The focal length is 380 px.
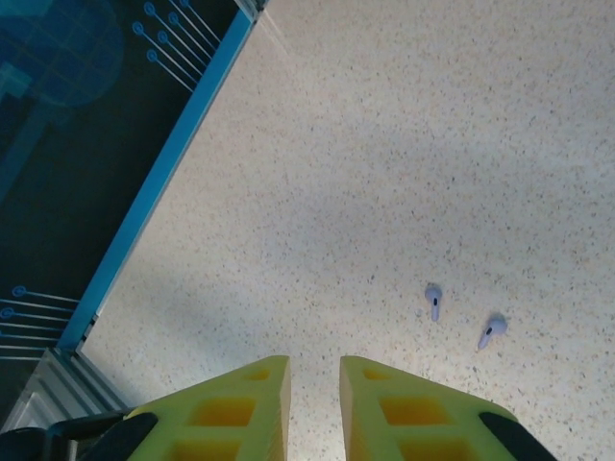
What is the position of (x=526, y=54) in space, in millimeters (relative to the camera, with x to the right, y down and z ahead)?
(250, -207, 427)

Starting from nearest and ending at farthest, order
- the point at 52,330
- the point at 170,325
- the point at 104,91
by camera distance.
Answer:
1. the point at 170,325
2. the point at 104,91
3. the point at 52,330

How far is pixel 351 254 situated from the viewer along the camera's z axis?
1.459 feet

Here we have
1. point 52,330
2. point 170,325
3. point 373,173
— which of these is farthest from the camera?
point 52,330

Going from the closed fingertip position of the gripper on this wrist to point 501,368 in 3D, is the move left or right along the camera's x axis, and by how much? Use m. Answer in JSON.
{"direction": "right", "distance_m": 0.175}

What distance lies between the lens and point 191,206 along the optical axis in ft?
1.936

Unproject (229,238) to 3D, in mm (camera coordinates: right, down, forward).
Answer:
(-113, 6, 535)

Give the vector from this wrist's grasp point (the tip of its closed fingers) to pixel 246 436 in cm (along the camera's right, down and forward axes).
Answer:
(-1.1, -0.3, -3.6)

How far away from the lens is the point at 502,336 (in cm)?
35.0

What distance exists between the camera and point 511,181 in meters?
0.390

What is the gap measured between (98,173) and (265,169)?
0.962 ft

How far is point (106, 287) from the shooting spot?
63.5 cm

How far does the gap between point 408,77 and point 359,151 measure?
0.117 m

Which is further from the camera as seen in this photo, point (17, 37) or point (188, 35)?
point (188, 35)

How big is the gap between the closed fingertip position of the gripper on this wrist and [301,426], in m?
0.358

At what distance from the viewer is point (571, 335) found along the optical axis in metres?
0.327

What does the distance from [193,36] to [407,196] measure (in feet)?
1.646

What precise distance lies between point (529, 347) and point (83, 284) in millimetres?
679

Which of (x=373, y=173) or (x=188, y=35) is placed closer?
(x=373, y=173)

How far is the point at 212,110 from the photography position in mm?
643

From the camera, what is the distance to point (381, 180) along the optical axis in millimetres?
458

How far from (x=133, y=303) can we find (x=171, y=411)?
1.895ft

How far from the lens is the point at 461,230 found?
1.304ft

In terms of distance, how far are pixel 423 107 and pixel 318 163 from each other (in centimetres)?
15.0

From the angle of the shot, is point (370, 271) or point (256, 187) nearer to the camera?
point (370, 271)

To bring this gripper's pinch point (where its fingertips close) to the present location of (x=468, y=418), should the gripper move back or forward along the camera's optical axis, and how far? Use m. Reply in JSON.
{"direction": "back", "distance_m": 0.032}

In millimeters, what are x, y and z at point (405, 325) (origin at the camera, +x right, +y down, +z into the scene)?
(101, 95, 392)
